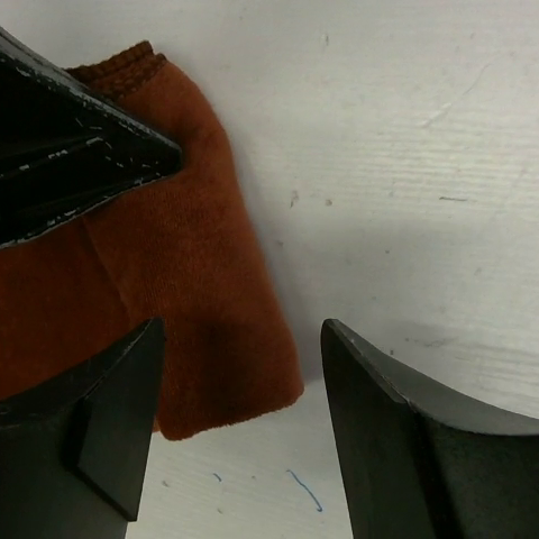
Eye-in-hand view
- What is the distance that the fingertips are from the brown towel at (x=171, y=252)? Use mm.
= 48
